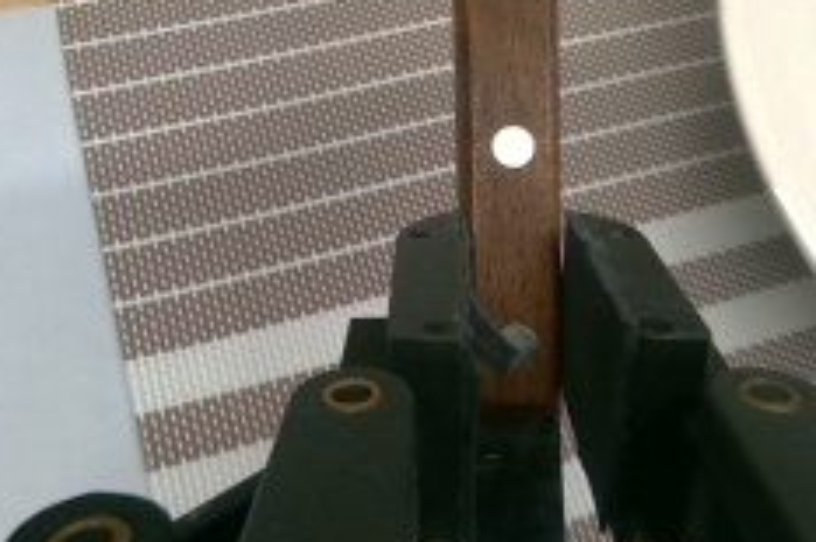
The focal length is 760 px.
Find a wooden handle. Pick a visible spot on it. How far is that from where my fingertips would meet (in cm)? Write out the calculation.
Where the fingertips would meet: at (505, 283), depth ≈ 11.2 cm
Wooden handle: at (506, 208), depth ≈ 9.8 cm
Forward = object depth - fingertip depth = 9.8 - 11.2 = -1.4 cm
Right of the fingertips ≈ -0.1 cm
Down from the fingertips ≈ -1.0 cm
Straight-line distance = √(forward² + right² + down²) = √((-1.4)² + (-0.1)² + (-1.0)²) = 1.7 cm
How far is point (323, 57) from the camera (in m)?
0.18
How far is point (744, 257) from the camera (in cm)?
17.6
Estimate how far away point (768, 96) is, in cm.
15.1
